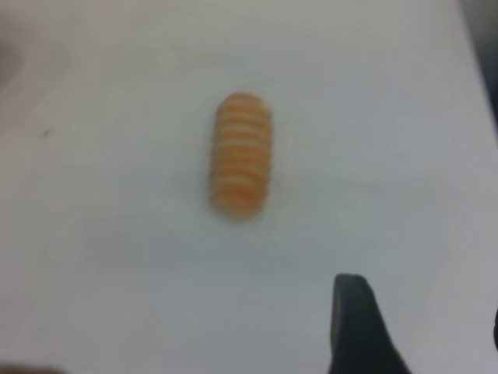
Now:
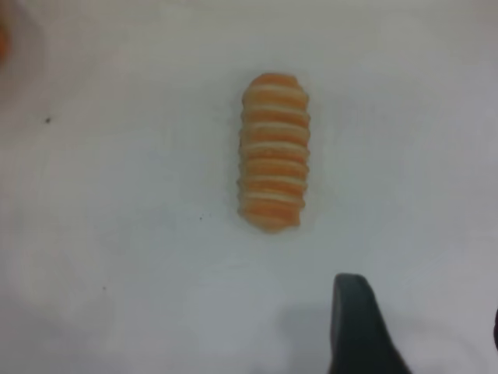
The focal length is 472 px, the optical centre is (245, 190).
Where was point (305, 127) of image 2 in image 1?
[269, 133]
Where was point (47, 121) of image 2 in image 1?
[45, 133]
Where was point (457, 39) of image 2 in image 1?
[396, 80]
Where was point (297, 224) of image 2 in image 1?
[261, 210]
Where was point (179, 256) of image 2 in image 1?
[153, 242]
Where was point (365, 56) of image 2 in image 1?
[320, 91]
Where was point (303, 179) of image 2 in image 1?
[266, 173]
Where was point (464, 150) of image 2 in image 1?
[407, 161]
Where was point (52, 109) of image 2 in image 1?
[50, 124]
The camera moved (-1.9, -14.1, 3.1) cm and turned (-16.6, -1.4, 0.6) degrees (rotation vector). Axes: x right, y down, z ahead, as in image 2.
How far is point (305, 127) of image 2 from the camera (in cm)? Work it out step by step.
Same point in image 1: (269, 133)
Lens distortion: small
With the camera's turn undone = (269, 133) rotated by (16.6, 1.4, -0.6) degrees = (282, -16)
Disparity in y = -16 − 127 = -143 px
Pixels from centre = -16 − 190 = -206 px
Depth = (focal length × move down − pixels from centre × move ahead) / disparity = (472 × (-14.1) − (-206) × 3.1) / (-143) = (-6655.2 − (-638.6)) / (-143) = -6016.6 / (-143) = 42.1 cm
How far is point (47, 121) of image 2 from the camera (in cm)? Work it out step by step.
Same point in image 1: (45, 133)
Lens distortion: small
With the camera's turn undone = (45, 133) rotated by (16.6, 1.4, -0.6) degrees = (42, -11)
Disparity in y = -11 − 121 = -132 px
Pixels from centre = -11 − 190 = -201 px
Depth = (focal length × move down − pixels from centre × move ahead) / disparity = (472 × (-14.1) − (-201) × 3.1) / (-132) = (-6655.2 − (-623.1)) / (-132) = -6032.1 / (-132) = 45.7 cm
